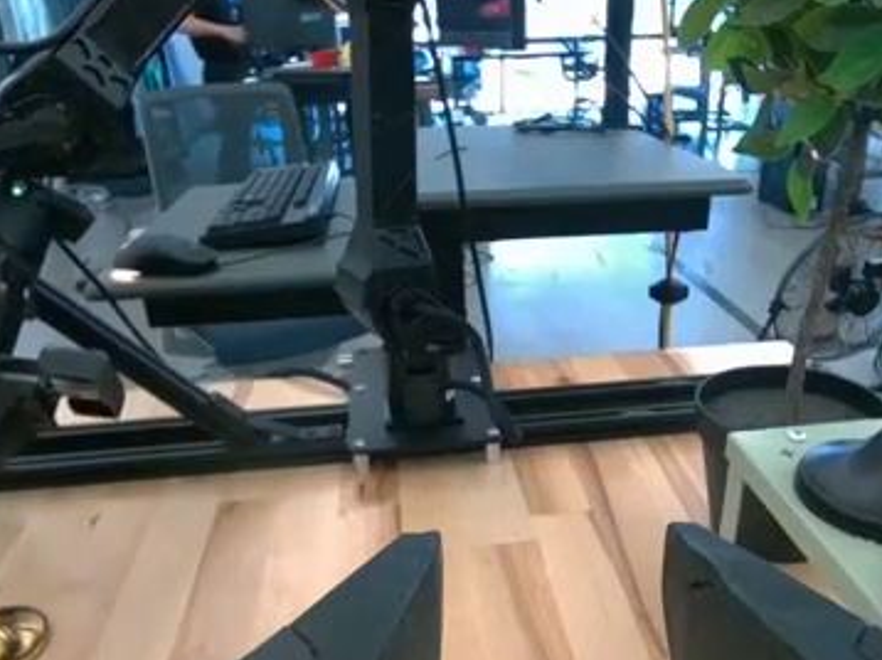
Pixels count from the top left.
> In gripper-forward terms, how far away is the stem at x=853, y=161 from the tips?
34.1 centimetres
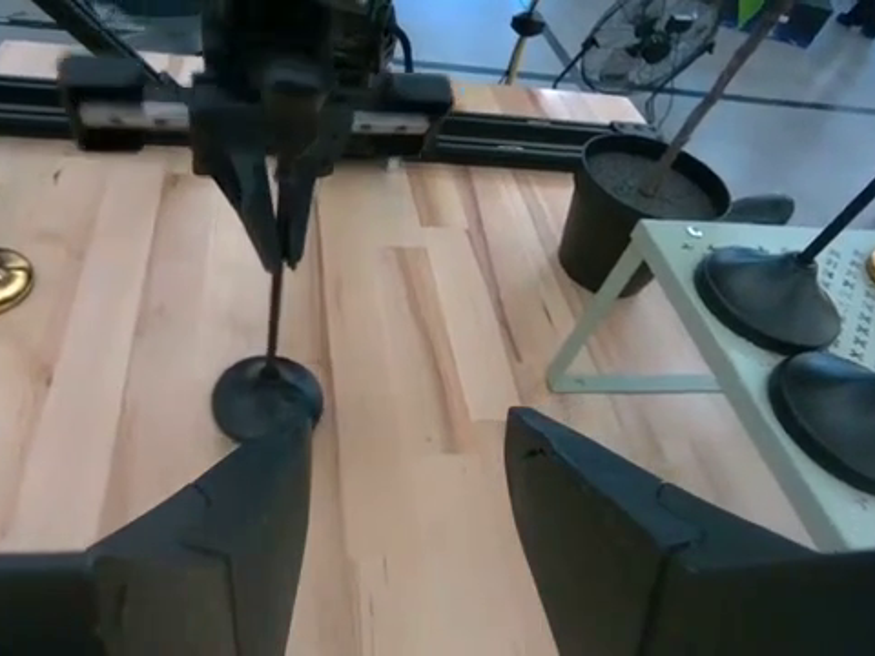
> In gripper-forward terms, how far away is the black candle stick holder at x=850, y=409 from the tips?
11.3 centimetres
